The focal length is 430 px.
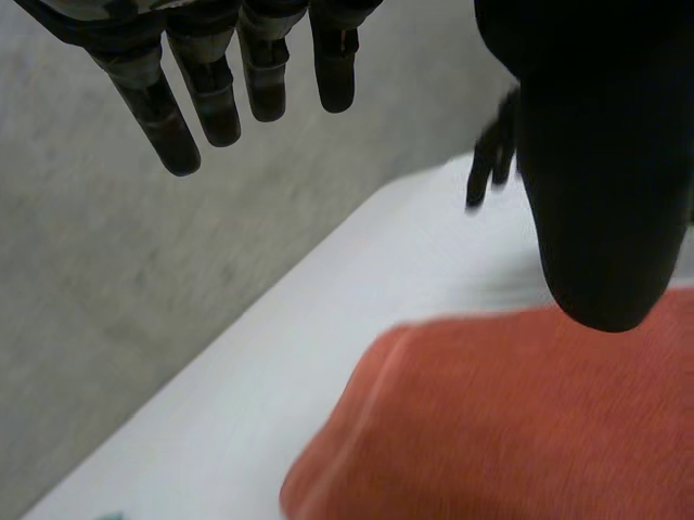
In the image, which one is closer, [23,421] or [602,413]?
[602,413]

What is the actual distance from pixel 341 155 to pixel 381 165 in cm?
11.4

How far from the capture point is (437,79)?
1.075 meters

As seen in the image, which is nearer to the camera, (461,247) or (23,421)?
(461,247)

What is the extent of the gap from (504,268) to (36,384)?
1.916ft

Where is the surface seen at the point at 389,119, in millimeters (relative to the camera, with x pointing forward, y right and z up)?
(963, 95, 327)

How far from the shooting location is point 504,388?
263 millimetres

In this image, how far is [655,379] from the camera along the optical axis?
0.229 m

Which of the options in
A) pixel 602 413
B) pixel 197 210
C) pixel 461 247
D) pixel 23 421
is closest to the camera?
pixel 602 413

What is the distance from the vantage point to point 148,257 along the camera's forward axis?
0.632m

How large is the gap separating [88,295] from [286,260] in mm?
319

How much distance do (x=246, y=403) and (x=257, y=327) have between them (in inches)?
6.44

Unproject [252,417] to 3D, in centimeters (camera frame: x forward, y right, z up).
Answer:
(39.7, -9.0, -14.4)

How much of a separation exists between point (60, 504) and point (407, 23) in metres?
1.092

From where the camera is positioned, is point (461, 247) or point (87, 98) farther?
point (87, 98)

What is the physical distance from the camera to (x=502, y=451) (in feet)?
0.754

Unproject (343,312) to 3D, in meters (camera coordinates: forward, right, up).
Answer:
(0.480, -0.005, -0.055)

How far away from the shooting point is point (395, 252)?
542 millimetres

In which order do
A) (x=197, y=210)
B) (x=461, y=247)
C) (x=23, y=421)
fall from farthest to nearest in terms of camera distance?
1. (x=197, y=210)
2. (x=23, y=421)
3. (x=461, y=247)

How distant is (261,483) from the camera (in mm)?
316

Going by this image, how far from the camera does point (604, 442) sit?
213mm

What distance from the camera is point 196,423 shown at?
443mm

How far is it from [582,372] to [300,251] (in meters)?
0.592
